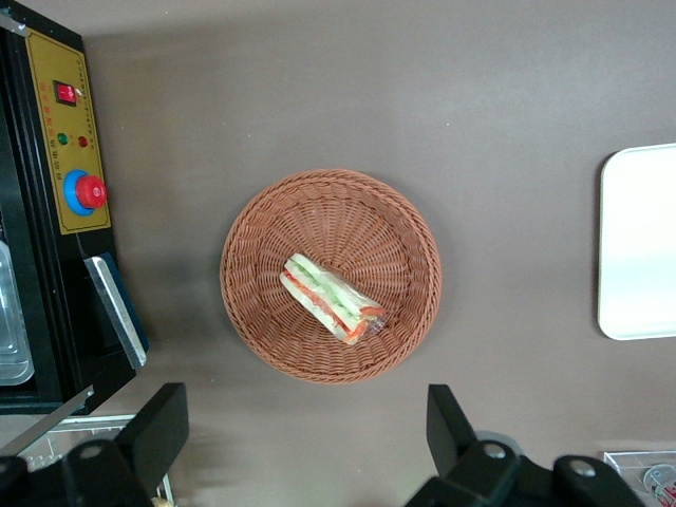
If both were equally far from the lens, would the basket at (254,317) block more of the view behind it than the sandwich? yes
If both were moved onto an empty tray, which would take up more of its surface, the sandwich or the basket at (254,317)? the basket
